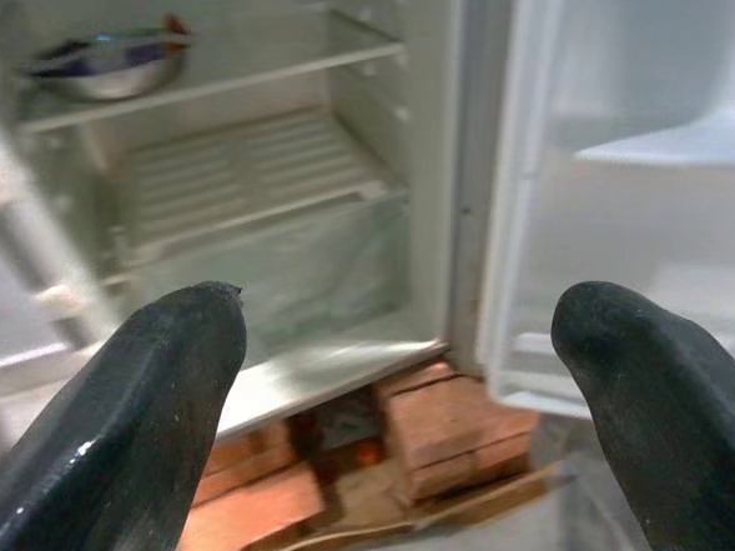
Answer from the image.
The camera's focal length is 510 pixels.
Q1. Give me the depth of pixel <654, 446>. Use mm.
A1. Approximately 71 mm

Q2. Which lies at the greater depth: pixel <102, 309> or pixel <685, 387>?
A2. Pixel <102, 309>

Q3. Depth of pixel <368, 84> minus depth of pixel <627, 80> in mm?
A3. Approximately 247 mm

Q4. Which is closer to the camera if you compare pixel <457, 377> and pixel <683, 539>?
A4. Pixel <683, 539>

